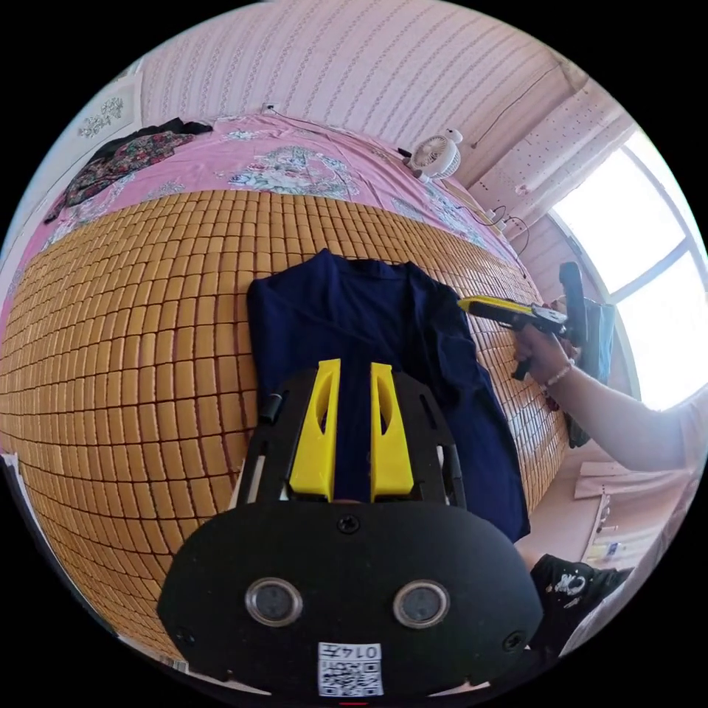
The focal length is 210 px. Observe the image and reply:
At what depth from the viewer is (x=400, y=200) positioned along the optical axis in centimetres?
54.5

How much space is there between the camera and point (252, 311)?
0.238 m

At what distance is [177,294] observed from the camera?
20.6cm

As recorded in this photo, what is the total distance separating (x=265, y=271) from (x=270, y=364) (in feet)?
0.487

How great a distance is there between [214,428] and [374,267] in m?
0.337

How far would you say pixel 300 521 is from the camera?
1.79 inches

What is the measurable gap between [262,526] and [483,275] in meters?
0.770

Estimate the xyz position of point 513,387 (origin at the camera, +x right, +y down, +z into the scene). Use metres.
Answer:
(0.395, 0.066, 0.431)

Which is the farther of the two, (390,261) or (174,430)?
(390,261)

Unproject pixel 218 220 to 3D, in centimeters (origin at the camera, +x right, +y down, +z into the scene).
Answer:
(-24.2, -24.8, 26.9)

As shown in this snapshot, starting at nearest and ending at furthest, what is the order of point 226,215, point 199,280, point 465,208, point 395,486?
point 395,486 < point 199,280 < point 226,215 < point 465,208

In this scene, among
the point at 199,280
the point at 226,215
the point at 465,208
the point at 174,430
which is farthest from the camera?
the point at 465,208

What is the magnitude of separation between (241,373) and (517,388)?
592mm

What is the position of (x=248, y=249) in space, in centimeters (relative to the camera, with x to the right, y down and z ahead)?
(-16.8, -17.4, 27.3)

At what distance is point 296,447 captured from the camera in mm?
72

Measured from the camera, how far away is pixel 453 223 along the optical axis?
26.14 inches

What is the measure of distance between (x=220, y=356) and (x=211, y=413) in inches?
2.59

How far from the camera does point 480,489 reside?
0.273 m

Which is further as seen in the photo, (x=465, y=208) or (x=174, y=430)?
(x=465, y=208)

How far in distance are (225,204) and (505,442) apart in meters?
0.736

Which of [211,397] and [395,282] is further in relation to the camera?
[395,282]

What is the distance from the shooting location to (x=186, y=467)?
15.5 cm

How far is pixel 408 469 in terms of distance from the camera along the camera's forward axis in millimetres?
65
